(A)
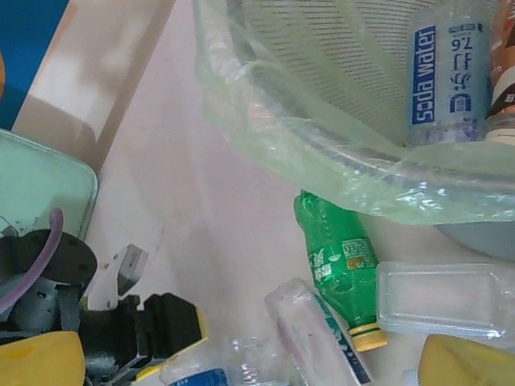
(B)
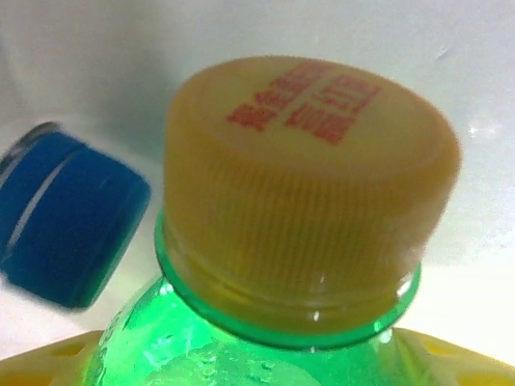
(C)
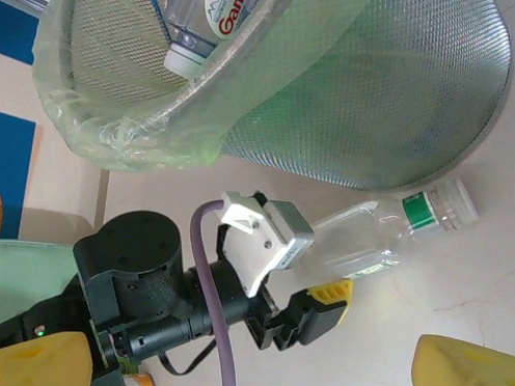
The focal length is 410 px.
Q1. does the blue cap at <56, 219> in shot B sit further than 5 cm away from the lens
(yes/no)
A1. Yes

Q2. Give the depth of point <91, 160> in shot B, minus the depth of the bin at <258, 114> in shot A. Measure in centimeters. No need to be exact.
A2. -8 cm

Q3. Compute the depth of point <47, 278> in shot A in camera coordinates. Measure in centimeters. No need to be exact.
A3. Approx. 26 cm

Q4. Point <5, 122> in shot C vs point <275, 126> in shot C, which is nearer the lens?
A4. Point <275, 126> in shot C

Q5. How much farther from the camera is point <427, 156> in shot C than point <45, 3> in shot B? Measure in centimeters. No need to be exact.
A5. 24 cm

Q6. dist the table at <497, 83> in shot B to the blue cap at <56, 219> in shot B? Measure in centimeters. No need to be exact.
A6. Approx. 8 cm

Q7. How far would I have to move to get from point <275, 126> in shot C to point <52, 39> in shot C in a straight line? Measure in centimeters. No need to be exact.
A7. Approx. 19 cm

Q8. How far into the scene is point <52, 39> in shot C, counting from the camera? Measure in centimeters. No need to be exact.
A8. Approx. 29 cm

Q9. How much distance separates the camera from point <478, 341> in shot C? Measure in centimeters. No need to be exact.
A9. Approx. 33 cm

